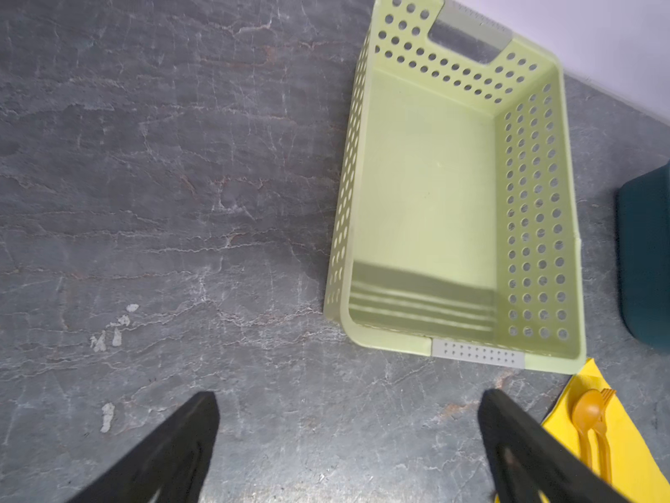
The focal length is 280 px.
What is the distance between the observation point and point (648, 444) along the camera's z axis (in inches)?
13.11

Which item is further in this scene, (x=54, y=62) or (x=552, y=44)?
(x=552, y=44)

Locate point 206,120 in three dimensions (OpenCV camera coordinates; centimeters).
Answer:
(-11.6, -11.1, 25.8)

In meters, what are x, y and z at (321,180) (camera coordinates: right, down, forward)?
(-0.013, -0.066, 0.278)

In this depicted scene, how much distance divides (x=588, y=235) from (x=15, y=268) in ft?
1.944

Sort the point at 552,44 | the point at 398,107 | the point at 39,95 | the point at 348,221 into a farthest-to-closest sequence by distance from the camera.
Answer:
the point at 552,44, the point at 398,107, the point at 39,95, the point at 348,221

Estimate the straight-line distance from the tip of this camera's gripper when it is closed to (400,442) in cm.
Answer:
19.9

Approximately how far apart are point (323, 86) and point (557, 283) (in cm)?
29.1

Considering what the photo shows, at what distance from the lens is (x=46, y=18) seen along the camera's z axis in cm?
23.8

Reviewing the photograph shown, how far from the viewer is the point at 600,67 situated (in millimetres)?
448

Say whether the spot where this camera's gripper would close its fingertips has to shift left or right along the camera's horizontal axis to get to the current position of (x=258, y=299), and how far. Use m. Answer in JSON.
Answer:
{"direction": "left", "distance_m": 0.066}

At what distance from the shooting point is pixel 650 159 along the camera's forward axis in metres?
0.456

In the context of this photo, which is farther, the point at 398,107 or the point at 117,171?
the point at 398,107

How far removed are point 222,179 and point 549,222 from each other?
0.308 metres

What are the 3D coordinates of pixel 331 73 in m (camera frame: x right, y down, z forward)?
(-0.004, -0.180, 0.305)

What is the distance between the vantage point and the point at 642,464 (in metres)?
0.322

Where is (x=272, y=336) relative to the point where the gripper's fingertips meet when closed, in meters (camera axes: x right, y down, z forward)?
(-0.054, 0.017, 0.145)

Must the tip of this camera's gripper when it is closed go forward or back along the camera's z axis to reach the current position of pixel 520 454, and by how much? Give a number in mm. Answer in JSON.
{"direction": "back", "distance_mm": 28}

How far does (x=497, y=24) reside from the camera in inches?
10.66

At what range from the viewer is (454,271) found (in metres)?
0.298

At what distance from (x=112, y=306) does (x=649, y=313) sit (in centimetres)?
55.5

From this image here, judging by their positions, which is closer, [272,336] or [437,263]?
[272,336]

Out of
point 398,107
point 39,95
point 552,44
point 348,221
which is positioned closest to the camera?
point 348,221

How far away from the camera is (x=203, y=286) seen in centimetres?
23.2

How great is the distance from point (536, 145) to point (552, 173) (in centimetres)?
4.1

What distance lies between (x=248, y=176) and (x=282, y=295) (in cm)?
10.5

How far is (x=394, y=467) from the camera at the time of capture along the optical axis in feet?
0.808
